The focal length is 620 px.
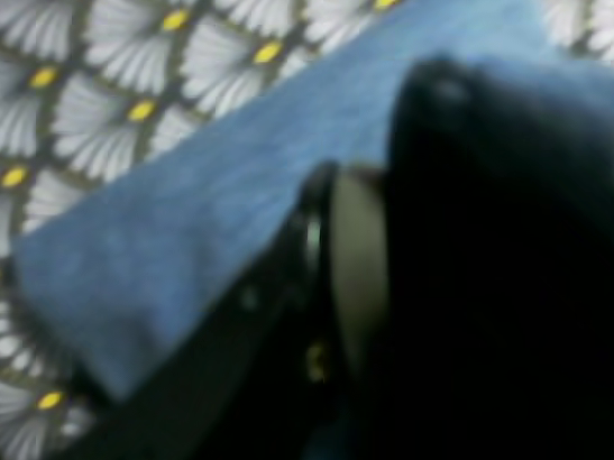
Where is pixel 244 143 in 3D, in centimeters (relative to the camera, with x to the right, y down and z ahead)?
(-1.5, -2.2, 16.4)

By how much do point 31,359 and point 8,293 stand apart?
20mm

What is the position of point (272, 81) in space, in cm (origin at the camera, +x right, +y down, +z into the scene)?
(-0.9, -4.3, 18.5)

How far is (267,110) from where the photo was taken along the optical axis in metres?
0.163

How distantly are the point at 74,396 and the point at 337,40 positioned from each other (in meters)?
0.127

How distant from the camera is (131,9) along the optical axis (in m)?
0.185

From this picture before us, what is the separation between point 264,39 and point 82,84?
0.052 m

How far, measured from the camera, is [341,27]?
0.608 feet

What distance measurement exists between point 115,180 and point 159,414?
0.115 meters

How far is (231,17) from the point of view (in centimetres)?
18.5

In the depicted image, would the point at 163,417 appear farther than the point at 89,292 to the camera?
No

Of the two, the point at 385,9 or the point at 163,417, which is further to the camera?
the point at 385,9

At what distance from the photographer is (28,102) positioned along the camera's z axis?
18.5 centimetres

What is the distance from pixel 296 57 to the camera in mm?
185

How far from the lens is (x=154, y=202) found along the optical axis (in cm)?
16.9

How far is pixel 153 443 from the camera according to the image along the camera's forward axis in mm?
64

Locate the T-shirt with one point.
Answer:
[217,203]
